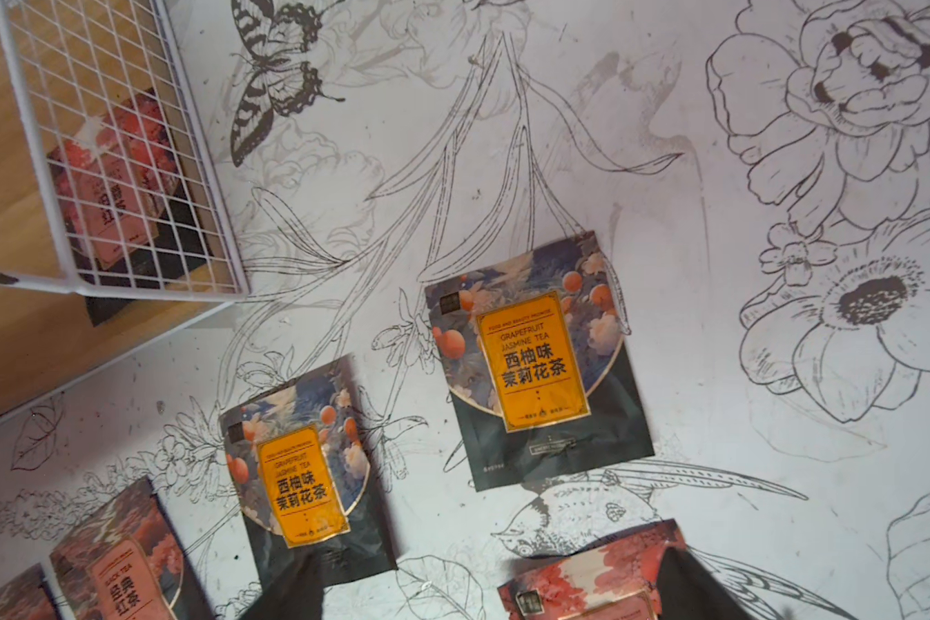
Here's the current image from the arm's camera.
The yellow label at (522, 332) is roughly 37 millimetres across.
The scene depth at the yellow label at (522, 332) is 202 millimetres.
